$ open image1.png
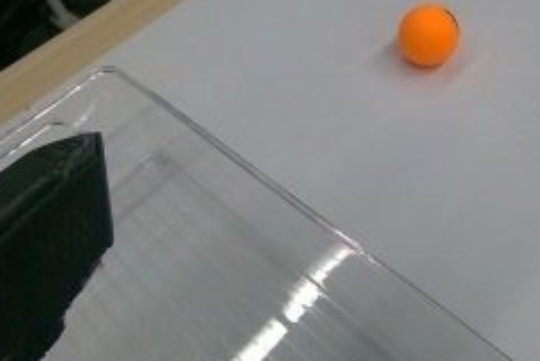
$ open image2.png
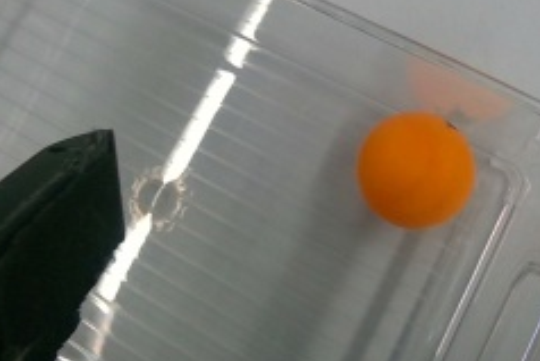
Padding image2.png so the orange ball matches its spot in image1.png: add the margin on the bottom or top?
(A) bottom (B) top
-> A
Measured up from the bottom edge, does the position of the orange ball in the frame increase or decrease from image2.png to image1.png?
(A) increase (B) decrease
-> A
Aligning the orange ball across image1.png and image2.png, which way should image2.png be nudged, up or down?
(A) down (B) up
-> B
